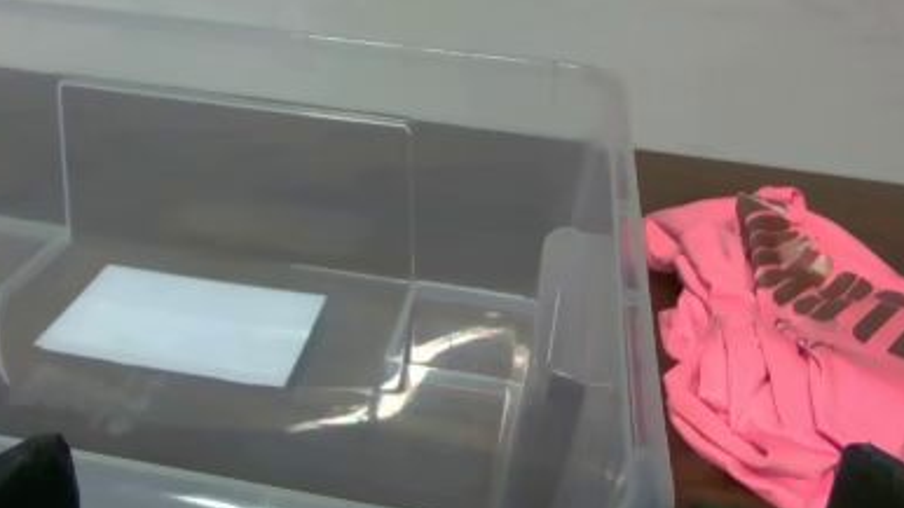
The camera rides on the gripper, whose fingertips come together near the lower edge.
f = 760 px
Figure out the distance from the fingertips to the container seen at column 368, row 438.
~0.238 m.

